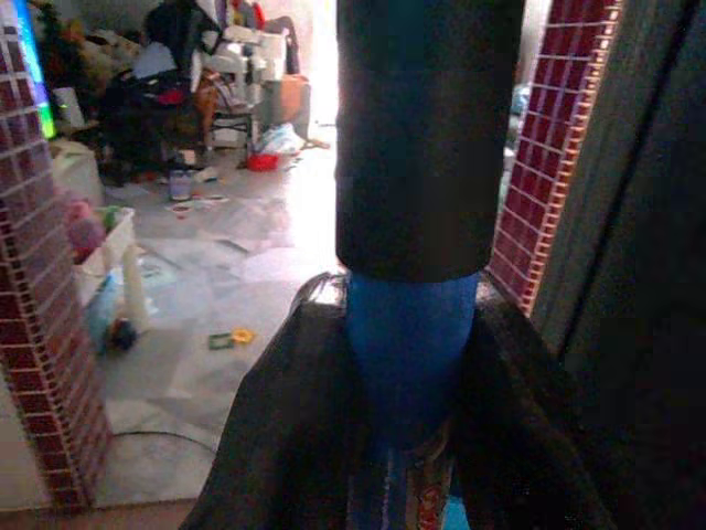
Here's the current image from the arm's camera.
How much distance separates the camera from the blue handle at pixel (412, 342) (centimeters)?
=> 6 cm
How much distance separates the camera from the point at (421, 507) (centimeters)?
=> 9 cm
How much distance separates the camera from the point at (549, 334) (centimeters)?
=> 88 cm
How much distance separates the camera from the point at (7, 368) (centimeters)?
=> 71 cm
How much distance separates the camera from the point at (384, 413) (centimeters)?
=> 7 cm
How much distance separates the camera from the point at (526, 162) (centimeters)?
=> 82 cm
